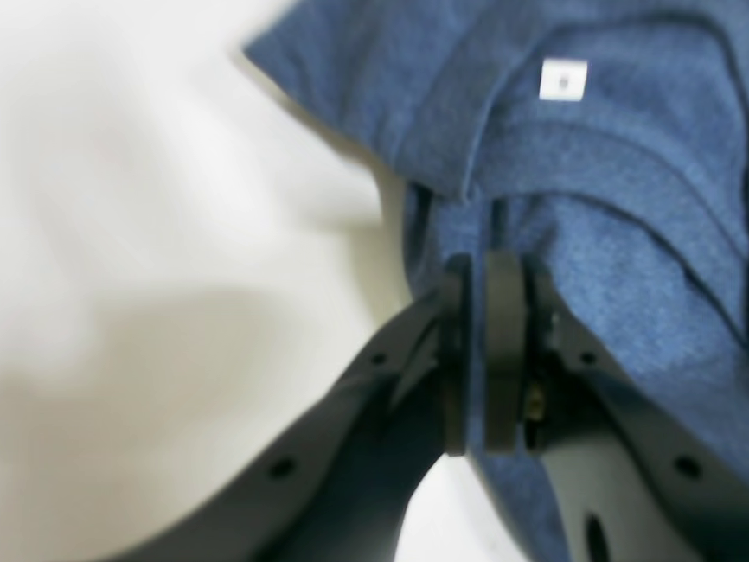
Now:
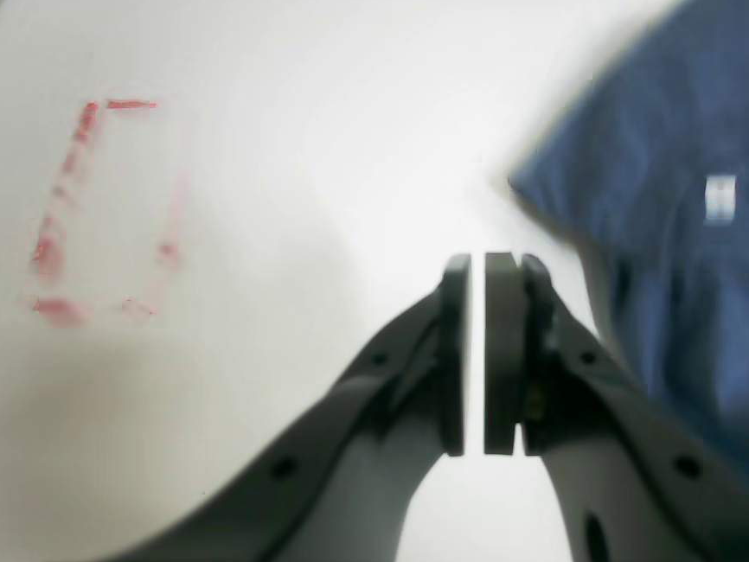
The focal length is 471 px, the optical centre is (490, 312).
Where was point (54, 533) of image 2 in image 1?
out of view
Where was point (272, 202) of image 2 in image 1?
out of view
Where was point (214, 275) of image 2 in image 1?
out of view
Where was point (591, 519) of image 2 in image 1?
on the gripper
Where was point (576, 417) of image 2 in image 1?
on the gripper
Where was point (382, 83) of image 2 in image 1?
out of view
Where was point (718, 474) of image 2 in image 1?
on the gripper
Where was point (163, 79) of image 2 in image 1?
out of view
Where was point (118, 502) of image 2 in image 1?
out of view
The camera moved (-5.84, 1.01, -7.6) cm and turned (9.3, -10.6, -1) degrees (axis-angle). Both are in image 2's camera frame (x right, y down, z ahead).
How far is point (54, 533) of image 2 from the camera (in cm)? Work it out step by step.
Same point in image 1: out of view, so can't triangulate
Depth by eye: about 22.7 cm
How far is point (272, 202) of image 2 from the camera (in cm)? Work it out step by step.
Same point in image 1: out of view, so can't triangulate
Depth by eye: about 29.1 cm
